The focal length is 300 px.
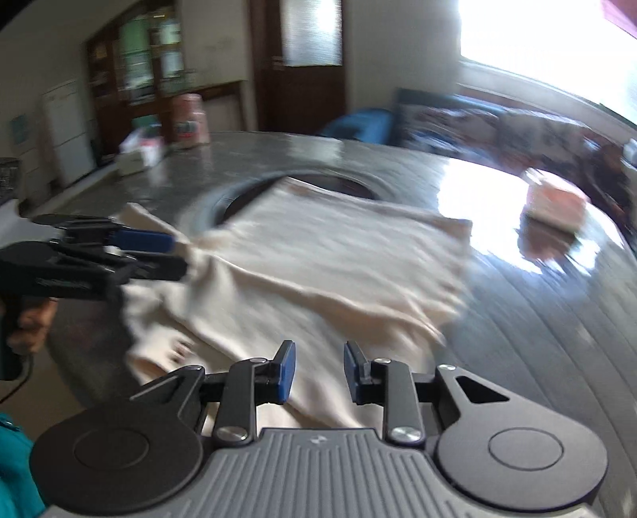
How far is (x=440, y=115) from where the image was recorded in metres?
1.499

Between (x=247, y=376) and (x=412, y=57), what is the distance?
2183 millimetres

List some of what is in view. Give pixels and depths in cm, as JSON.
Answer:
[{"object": "small box", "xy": [139, 157], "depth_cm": 57.5}, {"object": "pink container", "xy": [190, 120], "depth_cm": 65.4}]

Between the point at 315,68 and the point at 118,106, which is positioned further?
the point at 118,106

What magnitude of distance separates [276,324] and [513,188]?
1.736ft

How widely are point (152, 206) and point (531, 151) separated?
1909 mm

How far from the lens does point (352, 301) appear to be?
0.783 feet

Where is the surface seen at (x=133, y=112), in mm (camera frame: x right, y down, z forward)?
(-1716, -1524, 2028)

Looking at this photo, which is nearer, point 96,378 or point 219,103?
point 96,378

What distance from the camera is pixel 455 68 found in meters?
1.452

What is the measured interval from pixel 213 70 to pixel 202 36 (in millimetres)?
406

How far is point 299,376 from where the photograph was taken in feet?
0.656

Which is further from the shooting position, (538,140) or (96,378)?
(538,140)

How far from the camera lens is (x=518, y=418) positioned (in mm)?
53

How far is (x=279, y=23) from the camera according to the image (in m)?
1.840

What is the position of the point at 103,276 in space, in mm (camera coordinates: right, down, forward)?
(-128, 0, 142)

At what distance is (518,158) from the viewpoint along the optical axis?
137.8cm

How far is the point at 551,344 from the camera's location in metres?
0.207
